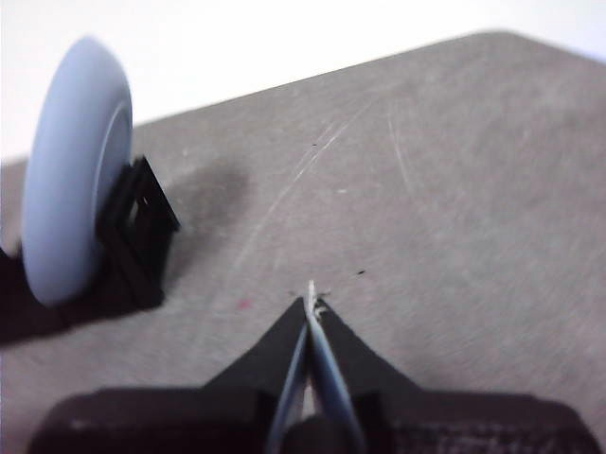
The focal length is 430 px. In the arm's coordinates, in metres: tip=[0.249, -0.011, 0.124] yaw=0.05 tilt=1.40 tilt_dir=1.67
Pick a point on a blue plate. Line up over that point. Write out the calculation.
Blue plate: at (71, 169)
Spot straight below the gripper: below the picture
Error right in the picture: about -0.135 m
Error up in the picture: about 0.128 m
Picture right, in the arm's axes = (cos(yaw), sin(yaw)) = (cos(0.05), sin(0.05)) = (0.999, 0.050)
Picture up, in the arm's axes = (-sin(yaw), cos(yaw)) = (-0.050, 0.999)
Move = error right * picture right + error up * picture up = -0.135 * (0.999, 0.050) + 0.128 * (-0.050, 0.999) = (-0.141, 0.121) m
New position = tip + move = (0.249, -0.011) + (-0.141, 0.121) = (0.108, 0.110) m
Distance to move = sqrt((-0.141)^2 + 0.121^2) = 0.186 m
Already lined up (within 0.02 m)? 0.186 >= 0.02, so no
